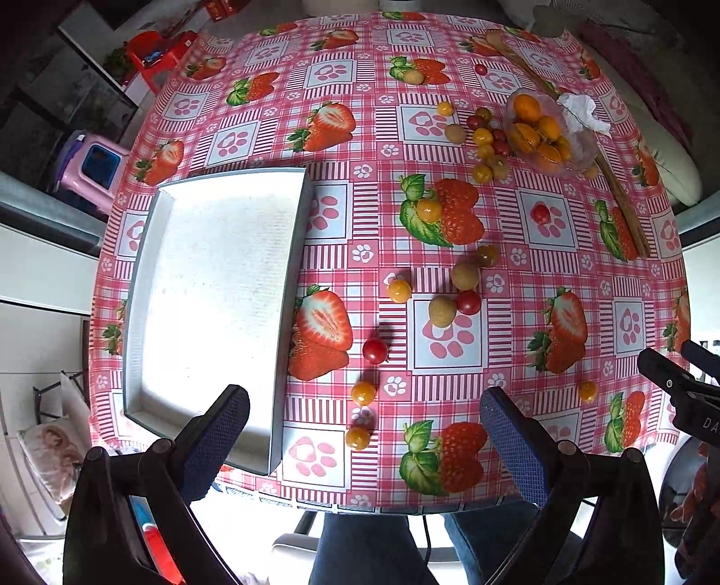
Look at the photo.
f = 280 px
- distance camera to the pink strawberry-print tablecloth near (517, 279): 24.1 cm
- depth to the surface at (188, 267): 26.8 cm
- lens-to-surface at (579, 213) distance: 24.1 cm
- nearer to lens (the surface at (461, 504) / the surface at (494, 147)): the surface at (461, 504)
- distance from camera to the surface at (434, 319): 22.9 cm
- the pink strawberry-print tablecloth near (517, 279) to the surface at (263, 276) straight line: 24.8 cm
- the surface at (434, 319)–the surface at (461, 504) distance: 19.1 cm
